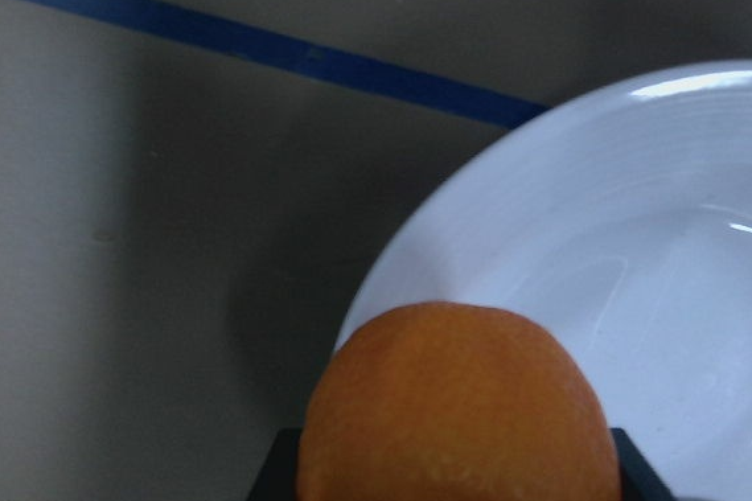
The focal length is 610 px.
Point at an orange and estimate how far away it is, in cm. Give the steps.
Pixel: (455, 436)
Endpoints: (305, 426), (607, 426)
Span in pixels = 607 − 305 = 302 px
Real span ≈ 7.3 cm
Distance from the camera = focal length × real span / span in pixels = 610 × 7.3 / 302 = 14.7 cm
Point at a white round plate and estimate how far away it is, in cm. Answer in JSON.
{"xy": [642, 218], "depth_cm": 19.2}
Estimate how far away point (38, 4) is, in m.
0.173
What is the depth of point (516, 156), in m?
0.164
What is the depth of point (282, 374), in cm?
22.1
